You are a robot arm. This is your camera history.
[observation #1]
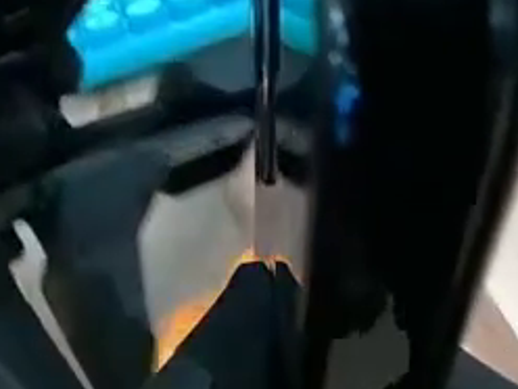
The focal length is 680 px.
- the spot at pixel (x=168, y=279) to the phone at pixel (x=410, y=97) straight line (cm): 19
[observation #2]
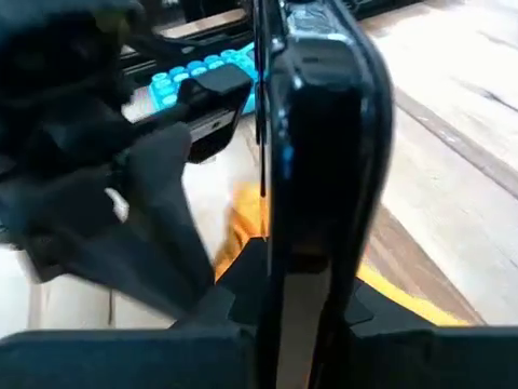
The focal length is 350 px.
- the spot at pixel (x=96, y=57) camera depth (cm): 12
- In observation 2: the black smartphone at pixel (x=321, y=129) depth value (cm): 4
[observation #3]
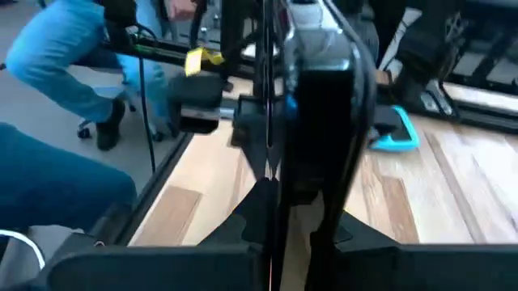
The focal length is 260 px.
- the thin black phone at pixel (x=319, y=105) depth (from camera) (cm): 4
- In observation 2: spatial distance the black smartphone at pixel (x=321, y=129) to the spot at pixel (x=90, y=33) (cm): 11
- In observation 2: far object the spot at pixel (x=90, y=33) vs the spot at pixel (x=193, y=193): spot at pixel (x=193, y=193)
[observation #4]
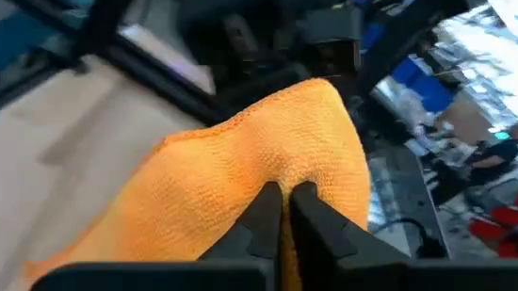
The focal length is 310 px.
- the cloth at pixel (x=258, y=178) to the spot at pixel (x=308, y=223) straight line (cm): 3
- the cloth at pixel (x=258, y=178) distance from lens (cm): 11
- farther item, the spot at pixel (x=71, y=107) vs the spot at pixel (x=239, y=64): spot at pixel (x=71, y=107)
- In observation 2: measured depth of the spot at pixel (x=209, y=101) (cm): 17
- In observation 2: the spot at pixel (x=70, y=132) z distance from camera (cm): 13
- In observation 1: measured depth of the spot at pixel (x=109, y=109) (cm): 30
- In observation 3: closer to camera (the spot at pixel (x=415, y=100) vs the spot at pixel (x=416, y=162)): spot at pixel (x=416, y=162)
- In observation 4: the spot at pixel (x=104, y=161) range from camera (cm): 31
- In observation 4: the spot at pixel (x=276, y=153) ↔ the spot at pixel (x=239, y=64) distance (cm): 10
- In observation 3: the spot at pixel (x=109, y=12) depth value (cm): 52
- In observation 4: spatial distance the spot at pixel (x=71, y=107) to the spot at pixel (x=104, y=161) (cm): 8
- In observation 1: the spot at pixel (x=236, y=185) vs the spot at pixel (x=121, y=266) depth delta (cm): 8
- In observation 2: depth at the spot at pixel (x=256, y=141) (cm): 29
